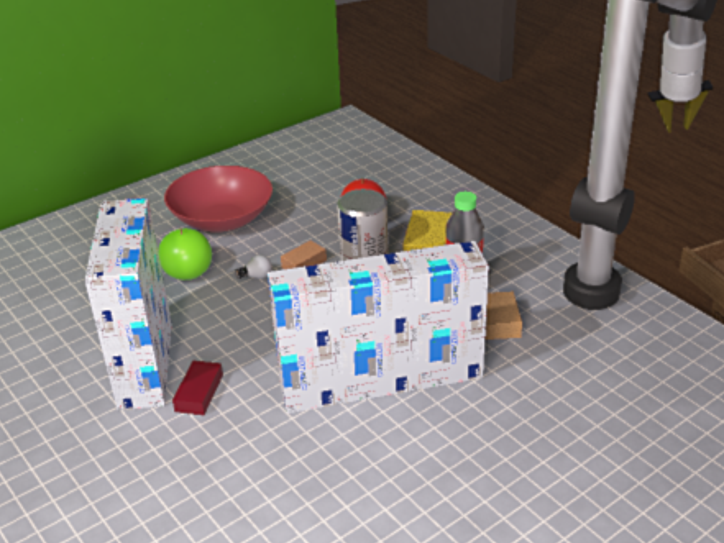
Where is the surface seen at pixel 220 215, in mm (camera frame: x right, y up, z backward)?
(-232, 92, -1658)

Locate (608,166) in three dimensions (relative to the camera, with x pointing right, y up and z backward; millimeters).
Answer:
(326, 139, -1302)

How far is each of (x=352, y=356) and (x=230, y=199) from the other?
542 millimetres

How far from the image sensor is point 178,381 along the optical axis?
4.393 ft

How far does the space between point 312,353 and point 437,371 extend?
0.570 ft

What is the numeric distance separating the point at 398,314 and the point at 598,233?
33.4 cm

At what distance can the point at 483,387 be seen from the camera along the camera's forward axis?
130.5 cm

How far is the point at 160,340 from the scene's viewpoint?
1311mm

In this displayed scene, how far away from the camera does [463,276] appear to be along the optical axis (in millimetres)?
1212

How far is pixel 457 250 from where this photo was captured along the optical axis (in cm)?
123.7

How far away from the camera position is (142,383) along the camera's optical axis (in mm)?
1274

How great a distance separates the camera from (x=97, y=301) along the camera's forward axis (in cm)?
119.3

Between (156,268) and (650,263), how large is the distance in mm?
1874

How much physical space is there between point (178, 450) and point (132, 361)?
12.4 centimetres

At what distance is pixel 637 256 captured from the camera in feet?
9.436

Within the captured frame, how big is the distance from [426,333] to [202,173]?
24.11 inches

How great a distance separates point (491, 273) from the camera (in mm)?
1510

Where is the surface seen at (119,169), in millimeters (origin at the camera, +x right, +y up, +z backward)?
(-429, 180, -1790)
